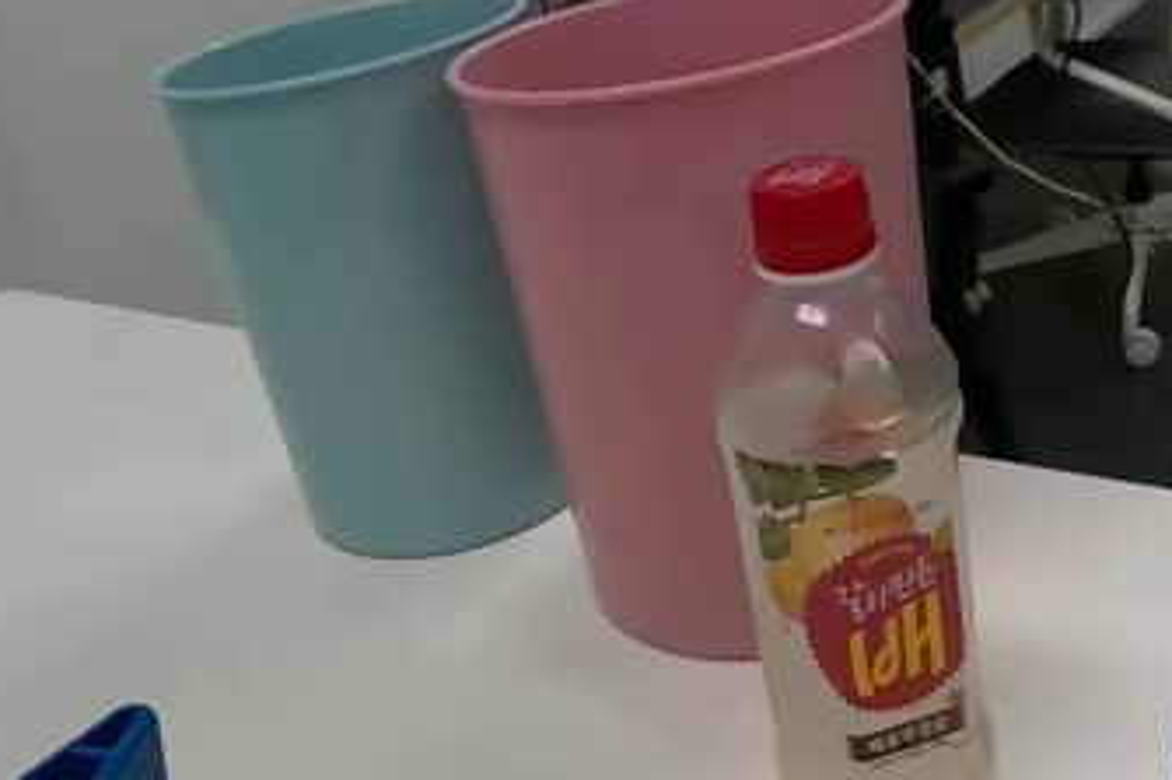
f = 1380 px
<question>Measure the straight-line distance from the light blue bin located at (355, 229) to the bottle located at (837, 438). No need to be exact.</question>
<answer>27 cm.</answer>
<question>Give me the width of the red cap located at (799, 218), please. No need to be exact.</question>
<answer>3 cm.</answer>
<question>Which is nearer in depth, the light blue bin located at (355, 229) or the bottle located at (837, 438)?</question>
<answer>The bottle.</answer>
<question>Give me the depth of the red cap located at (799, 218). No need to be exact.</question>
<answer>34 cm.</answer>
